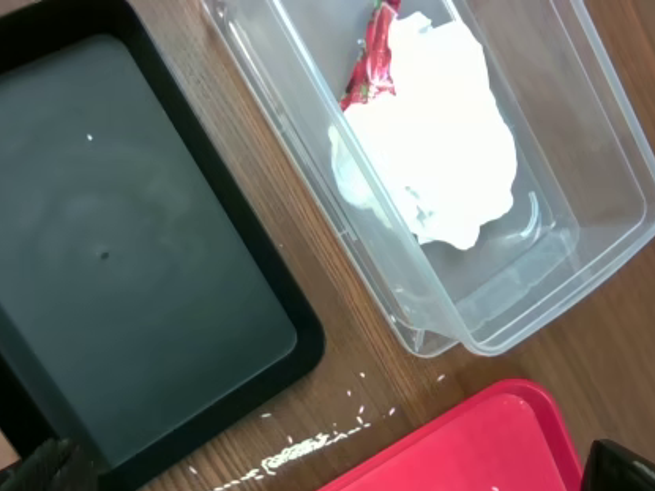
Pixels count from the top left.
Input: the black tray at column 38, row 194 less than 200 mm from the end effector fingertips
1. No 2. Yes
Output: 1. No
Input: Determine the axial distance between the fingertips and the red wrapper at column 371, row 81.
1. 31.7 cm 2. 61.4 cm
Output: 1. 31.7 cm
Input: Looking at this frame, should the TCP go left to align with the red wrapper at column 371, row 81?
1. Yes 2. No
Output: 2. No
